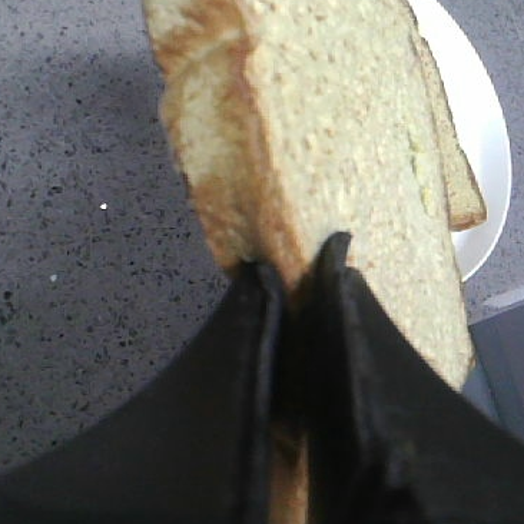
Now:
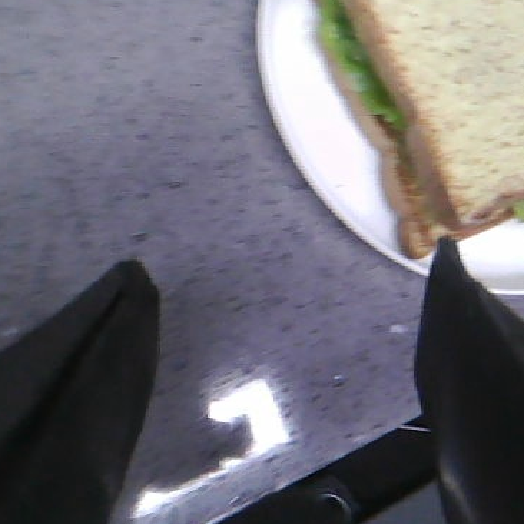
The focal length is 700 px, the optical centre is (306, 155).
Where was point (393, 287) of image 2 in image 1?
hidden
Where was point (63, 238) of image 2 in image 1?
[0, 172]
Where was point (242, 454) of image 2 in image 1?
hidden
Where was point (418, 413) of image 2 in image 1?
hidden
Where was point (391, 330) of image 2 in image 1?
hidden
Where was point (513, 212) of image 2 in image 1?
hidden
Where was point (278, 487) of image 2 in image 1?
hidden
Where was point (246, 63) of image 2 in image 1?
hidden
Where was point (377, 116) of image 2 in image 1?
hidden
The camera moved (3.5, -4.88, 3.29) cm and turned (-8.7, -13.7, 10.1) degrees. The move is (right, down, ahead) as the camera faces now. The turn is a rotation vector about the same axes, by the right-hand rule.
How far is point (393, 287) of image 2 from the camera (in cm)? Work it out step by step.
Match in image 1: hidden, so can't triangulate
Depth by eye ≈ 27.0 cm
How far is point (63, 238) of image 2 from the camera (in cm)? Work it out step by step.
Match in image 1: (0, 172)
Lens distortion: small
Corrected for the turn = (0, 172) rotated by (8.7, 13.7, -10.1) degrees = (181, 104)
Parallax in y = 104 - 238 = -134 px
Pixels from centre = 104 - 155 = -51 px
Depth = (focal length · move down - pixels from centre · move ahead) / parallax = (700 · (-4.88) - (-51) · 3.29) / (-134) = (-3416 - (-167.79)) / (-134) = -3248.21 / (-134) = 24.2 cm
